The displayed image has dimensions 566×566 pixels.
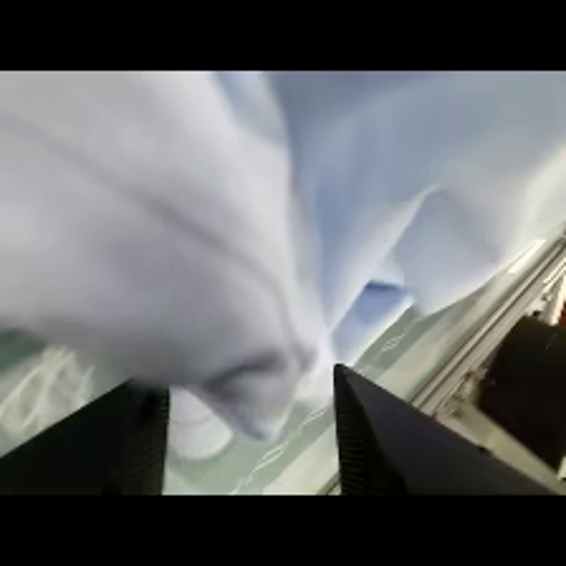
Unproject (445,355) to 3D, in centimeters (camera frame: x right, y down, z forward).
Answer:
(12.9, 4.4, 42.9)

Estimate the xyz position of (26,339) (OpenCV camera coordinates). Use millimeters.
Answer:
(-62, 12, 158)

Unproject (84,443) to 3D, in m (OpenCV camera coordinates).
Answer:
(-0.024, 0.020, 0.082)

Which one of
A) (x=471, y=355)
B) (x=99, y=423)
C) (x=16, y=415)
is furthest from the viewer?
(x=471, y=355)

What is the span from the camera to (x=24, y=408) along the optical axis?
0.541 ft

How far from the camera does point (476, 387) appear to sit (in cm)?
47.9

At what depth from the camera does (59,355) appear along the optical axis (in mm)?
168

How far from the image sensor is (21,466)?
75 mm

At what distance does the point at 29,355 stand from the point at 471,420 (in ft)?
1.27

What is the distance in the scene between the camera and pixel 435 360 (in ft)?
1.36

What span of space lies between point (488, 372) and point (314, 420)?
24.1cm

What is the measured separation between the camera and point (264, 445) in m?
0.27

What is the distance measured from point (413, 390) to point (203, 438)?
20.8 centimetres

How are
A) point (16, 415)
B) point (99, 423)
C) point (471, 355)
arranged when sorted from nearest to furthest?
point (99, 423), point (16, 415), point (471, 355)

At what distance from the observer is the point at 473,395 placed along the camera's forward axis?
47.8 centimetres

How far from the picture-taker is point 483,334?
476mm

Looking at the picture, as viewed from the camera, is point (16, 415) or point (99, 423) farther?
point (16, 415)

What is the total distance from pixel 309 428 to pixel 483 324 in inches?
9.00

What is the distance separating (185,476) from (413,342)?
7.56 inches

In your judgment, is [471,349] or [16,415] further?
[471,349]

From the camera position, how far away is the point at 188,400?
0.22 metres
